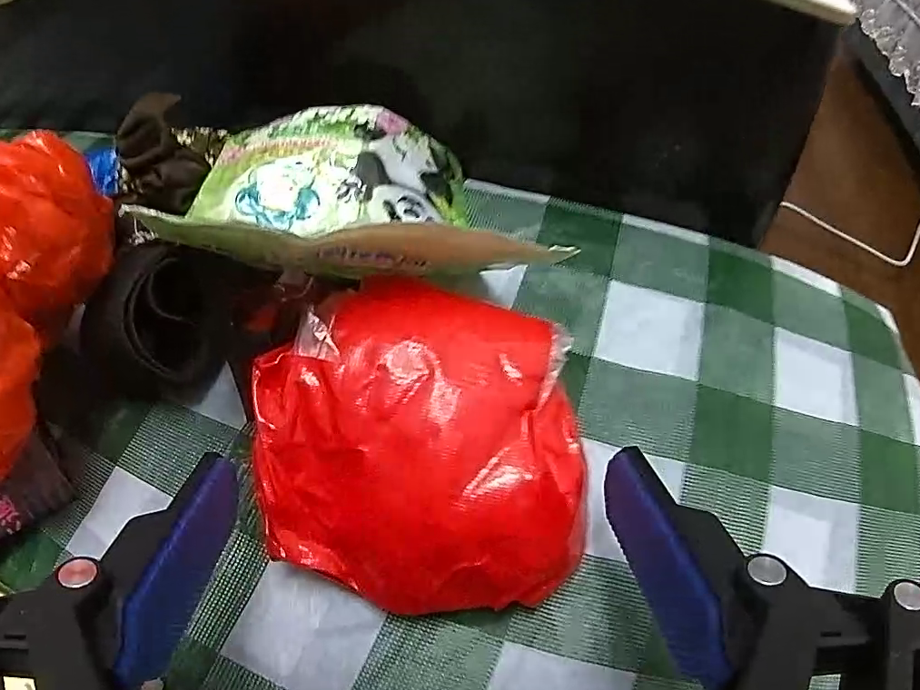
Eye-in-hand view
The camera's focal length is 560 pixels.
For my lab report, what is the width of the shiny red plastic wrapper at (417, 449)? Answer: 7.0 cm.
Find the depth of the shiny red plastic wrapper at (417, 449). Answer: 10.8 cm.
